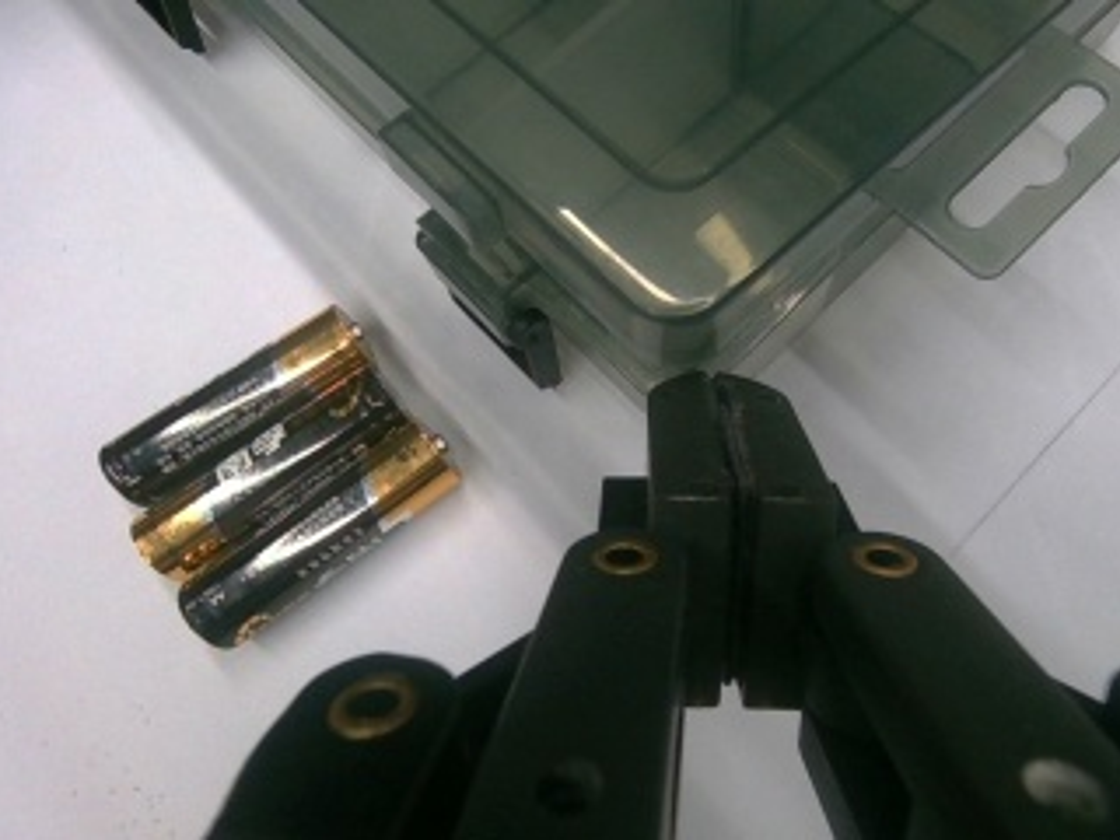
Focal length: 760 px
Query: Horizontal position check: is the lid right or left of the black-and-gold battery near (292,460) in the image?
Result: right
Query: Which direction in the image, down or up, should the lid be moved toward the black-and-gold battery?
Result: down
